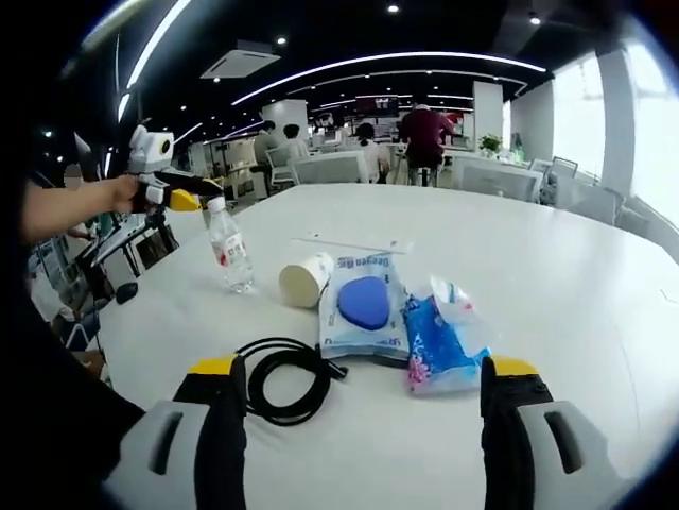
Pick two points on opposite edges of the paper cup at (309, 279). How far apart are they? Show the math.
Actual span ≈ 6.5 cm
Endpoints: (285, 267), (323, 286)
Apparent span = sqrt((323 - 285)^2 + (286 - 267)^2) = 42 px
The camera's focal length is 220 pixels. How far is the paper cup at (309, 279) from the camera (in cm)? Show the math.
Depth = focal length * actual span / apparent span = 220 * 6.5 / 42 = 34.0 cm
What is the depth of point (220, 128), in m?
4.434
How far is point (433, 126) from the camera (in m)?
2.101
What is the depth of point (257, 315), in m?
0.339
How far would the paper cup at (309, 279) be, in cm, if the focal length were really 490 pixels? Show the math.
Depth = focal length * actual span / apparent span = 490 * 6.5 / 42 = 75.8 cm
